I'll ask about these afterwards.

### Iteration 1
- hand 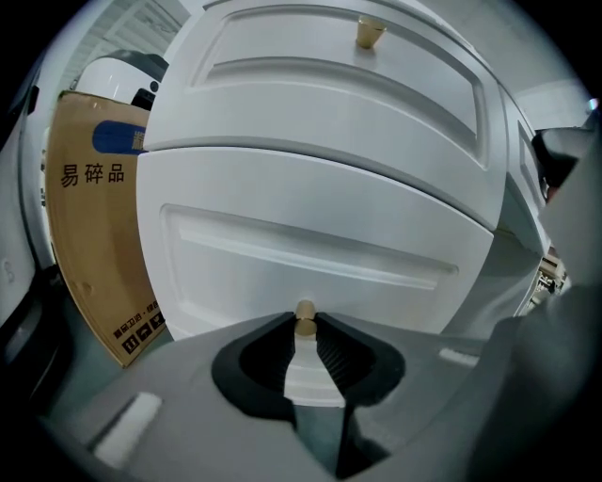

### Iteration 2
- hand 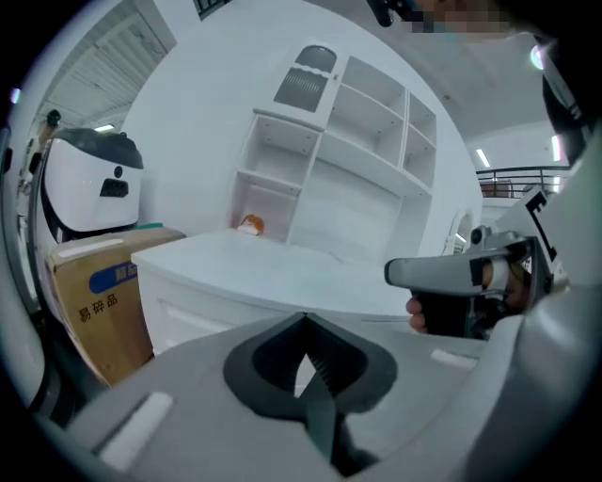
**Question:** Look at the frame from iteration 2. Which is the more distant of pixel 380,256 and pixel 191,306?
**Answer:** pixel 380,256

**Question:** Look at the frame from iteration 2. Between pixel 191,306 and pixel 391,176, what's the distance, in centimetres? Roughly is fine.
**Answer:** approximately 91 cm

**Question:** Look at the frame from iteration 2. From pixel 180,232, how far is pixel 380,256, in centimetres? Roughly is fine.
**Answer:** approximately 122 cm

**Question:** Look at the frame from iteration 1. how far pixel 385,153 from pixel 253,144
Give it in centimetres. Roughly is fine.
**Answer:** approximately 8 cm

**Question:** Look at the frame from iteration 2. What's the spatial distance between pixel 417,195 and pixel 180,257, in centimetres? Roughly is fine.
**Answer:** approximately 109 cm

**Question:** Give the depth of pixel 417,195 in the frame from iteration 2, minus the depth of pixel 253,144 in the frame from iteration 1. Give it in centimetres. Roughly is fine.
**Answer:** 63 cm

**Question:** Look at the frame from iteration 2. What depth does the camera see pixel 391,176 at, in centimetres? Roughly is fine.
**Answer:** approximately 64 cm

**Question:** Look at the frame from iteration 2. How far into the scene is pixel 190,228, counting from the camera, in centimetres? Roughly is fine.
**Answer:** approximately 67 cm

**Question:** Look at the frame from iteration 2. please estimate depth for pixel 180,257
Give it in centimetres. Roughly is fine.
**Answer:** approximately 21 cm

